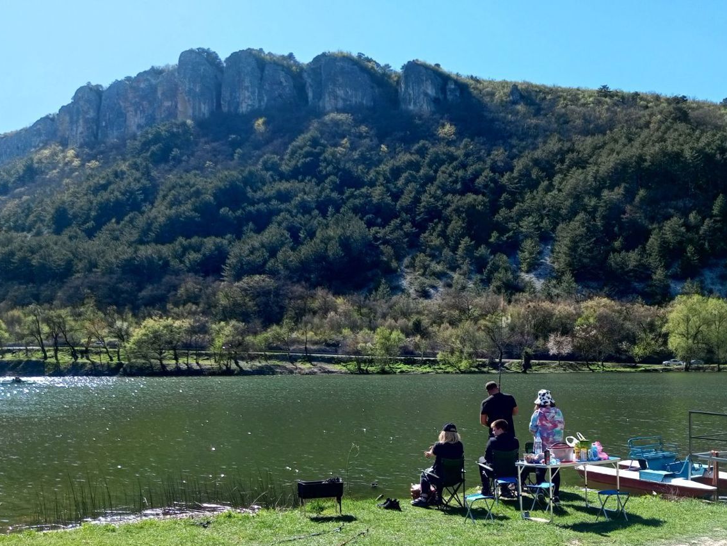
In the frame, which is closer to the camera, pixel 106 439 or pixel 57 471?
pixel 57 471

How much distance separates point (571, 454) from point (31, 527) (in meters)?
13.6

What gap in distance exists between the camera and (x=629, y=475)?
20970mm

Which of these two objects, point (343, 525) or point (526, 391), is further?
point (526, 391)

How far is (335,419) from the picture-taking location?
40012 millimetres

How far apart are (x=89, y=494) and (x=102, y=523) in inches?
174

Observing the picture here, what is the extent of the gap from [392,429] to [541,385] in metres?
31.7

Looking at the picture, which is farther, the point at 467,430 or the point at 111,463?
the point at 467,430

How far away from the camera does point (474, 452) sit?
27.6 m

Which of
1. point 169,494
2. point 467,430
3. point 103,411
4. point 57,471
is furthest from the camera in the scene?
point 103,411

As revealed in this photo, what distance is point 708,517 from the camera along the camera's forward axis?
572 inches

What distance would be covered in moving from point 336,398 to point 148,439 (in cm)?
2099

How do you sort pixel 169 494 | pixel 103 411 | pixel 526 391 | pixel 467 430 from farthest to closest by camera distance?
pixel 526 391 → pixel 103 411 → pixel 467 430 → pixel 169 494

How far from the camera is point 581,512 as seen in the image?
14962mm

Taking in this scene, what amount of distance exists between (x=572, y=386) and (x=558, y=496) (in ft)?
160

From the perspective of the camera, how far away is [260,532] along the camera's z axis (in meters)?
14.1

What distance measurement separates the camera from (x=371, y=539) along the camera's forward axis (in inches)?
500

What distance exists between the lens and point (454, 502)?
16.6 m

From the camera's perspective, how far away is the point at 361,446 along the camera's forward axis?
1190 inches

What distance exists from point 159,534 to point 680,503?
11.6 meters

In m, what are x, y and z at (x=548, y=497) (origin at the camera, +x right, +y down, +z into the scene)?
(4.00, 4.86, 15.74)

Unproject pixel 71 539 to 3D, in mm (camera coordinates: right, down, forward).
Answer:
(-5778, 5286, 14279)

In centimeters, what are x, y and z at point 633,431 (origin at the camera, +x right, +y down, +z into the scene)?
(1229, 723, 3315)
